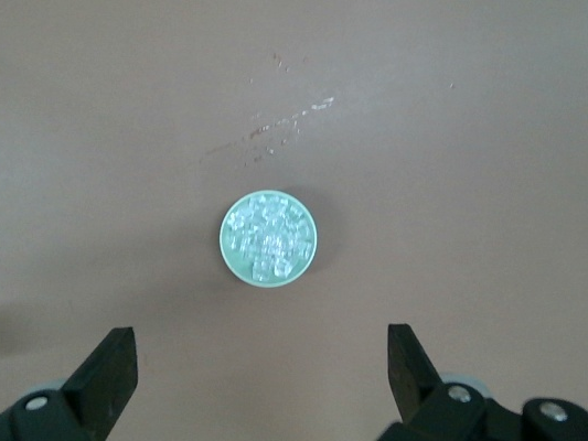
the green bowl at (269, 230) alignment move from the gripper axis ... left: 1.5 centimetres, then down: 6.7 centimetres
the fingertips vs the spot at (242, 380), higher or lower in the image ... higher
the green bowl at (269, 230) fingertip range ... 44.7 centimetres
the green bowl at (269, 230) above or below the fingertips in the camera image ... above
